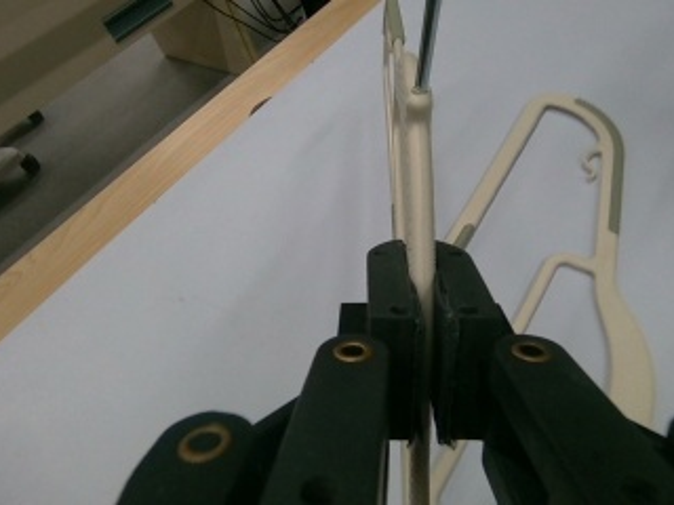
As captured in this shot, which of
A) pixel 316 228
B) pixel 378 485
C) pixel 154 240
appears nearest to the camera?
pixel 378 485

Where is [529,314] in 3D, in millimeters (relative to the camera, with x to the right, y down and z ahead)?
(101, 32, 232)

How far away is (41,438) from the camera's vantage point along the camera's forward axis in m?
0.268

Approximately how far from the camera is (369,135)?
35.2cm

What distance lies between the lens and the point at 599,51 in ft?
1.123

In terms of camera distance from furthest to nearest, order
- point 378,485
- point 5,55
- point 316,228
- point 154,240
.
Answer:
1. point 5,55
2. point 154,240
3. point 316,228
4. point 378,485

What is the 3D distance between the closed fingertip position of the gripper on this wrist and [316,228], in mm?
201

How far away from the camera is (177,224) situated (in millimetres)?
346

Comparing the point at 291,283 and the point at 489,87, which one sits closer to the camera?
the point at 291,283

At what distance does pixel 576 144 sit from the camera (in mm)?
293

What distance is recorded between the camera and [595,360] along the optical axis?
0.693 ft

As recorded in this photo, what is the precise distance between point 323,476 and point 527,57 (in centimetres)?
39.3

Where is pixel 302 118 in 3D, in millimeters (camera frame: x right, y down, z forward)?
(-29, -113, 385)

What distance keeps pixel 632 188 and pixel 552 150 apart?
0.183ft

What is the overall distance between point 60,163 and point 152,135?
344 mm

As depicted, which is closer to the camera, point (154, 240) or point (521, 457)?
point (521, 457)

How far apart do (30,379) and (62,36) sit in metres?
1.203

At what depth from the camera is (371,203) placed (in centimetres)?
30.9

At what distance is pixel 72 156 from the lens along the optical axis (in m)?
1.621

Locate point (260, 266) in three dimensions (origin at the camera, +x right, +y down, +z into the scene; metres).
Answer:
(-0.050, 0.009, 0.302)

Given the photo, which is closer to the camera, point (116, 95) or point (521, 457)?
point (521, 457)

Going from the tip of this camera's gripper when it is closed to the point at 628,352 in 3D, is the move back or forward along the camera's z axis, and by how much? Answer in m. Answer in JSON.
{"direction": "forward", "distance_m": 0.095}

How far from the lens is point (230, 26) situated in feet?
4.934

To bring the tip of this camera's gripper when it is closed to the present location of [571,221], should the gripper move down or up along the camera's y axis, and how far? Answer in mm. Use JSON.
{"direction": "up", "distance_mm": 24}

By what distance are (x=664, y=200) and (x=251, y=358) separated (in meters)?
0.254

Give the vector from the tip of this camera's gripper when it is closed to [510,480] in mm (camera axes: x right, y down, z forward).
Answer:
(8, 28, -46)

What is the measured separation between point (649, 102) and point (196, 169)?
34.0 centimetres
